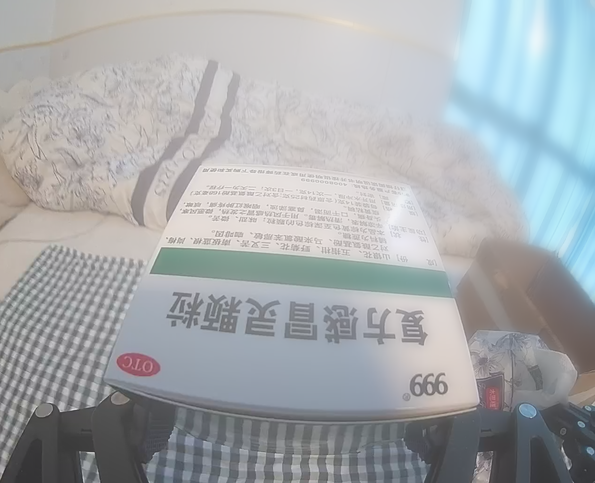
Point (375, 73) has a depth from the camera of 109.4cm.
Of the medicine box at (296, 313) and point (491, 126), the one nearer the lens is the medicine box at (296, 313).
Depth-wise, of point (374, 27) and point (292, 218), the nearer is point (292, 218).
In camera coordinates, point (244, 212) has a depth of 7.4cm.
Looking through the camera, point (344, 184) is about 8.8cm away.
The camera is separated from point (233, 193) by 7.9cm.
